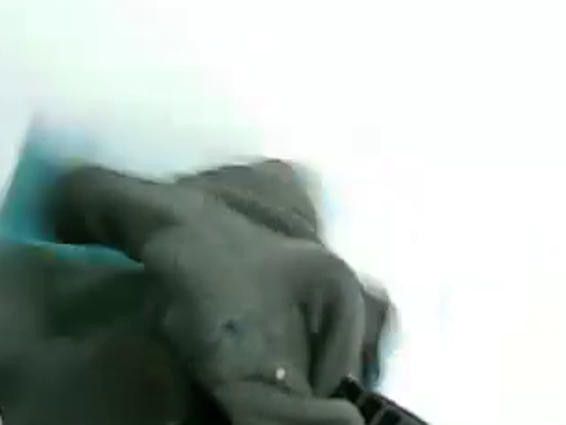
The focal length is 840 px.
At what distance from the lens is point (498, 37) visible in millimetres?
285

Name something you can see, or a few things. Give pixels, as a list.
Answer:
- dark shirt (0, 364)

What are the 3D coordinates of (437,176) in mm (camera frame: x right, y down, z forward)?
(53, -12, 289)

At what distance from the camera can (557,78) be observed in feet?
0.92

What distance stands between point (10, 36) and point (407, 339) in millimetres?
191

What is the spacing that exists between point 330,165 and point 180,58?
7.0cm

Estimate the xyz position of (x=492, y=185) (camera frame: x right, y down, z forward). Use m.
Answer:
(0.071, -0.009, 0.283)

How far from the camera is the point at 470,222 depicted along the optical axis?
0.28m

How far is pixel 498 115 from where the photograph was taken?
0.28 meters

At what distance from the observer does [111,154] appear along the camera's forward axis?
1.055 ft

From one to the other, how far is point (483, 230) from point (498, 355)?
43 millimetres

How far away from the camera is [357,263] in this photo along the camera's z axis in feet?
0.96

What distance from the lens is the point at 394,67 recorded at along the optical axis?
11.60 inches

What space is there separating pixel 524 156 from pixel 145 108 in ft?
0.46

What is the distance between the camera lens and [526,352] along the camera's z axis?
278 mm
